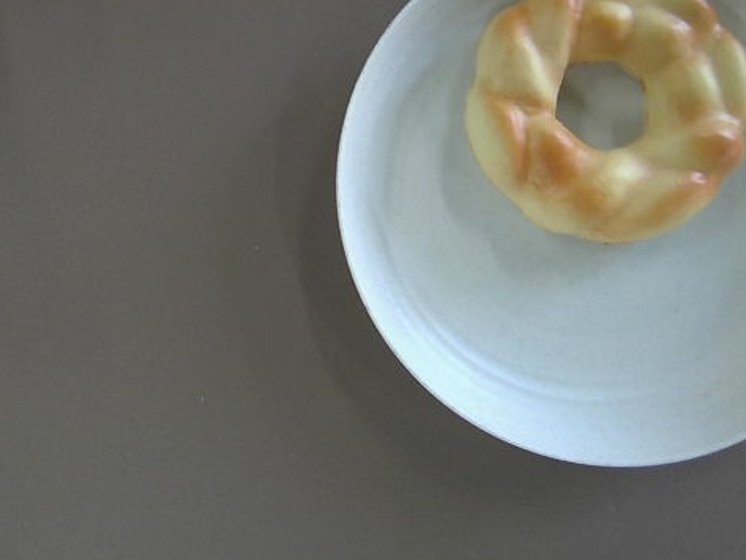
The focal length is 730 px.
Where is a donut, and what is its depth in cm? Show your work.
Position in the image: (600, 11)
Edge pixels: (499, 189), (718, 20)
Size in the image = sqrt((718 - 499)**2 + (189 - 20)**2) = 277 px
Actual size ~ 10.1 cm
Depth = focal length * actual size / size in the image = 730 * 10.1 / 277 = 26.6 cm
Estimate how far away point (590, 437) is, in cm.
26.9
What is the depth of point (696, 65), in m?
0.27
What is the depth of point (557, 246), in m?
0.28
